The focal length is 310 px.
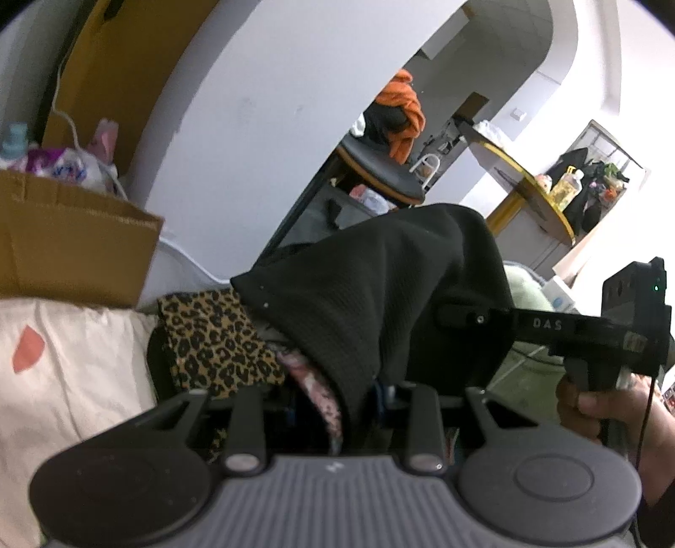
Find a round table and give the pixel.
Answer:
[527, 189]

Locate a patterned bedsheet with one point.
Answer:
(71,366)

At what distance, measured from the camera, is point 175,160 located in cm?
32.8

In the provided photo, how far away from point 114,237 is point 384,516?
0.420 m

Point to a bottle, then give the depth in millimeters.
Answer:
[567,187], 822 millimeters

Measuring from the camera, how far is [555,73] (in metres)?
1.270

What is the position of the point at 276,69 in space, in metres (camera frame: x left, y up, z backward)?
(0.076, 0.277, -0.300)

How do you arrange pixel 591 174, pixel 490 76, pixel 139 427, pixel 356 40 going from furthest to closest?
1. pixel 490 76
2. pixel 591 174
3. pixel 356 40
4. pixel 139 427

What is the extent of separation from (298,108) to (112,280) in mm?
369

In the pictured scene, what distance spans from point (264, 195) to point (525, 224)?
2.599 m

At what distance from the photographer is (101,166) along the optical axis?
0.320 meters

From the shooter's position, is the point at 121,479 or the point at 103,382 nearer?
the point at 121,479

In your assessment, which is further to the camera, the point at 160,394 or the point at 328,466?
the point at 160,394

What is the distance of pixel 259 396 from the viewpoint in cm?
8.8

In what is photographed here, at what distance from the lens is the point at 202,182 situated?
37.8cm

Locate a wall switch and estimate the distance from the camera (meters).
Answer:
[519,113], 1.521 meters

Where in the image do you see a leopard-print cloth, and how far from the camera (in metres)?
(215, 342), 0.447 metres

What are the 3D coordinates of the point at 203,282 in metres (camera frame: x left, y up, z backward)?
(0.240, 0.024, -0.517)

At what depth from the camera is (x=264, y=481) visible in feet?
0.174

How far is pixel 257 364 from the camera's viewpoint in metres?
0.466

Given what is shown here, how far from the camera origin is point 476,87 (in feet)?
7.968

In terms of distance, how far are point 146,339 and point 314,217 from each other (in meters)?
0.500
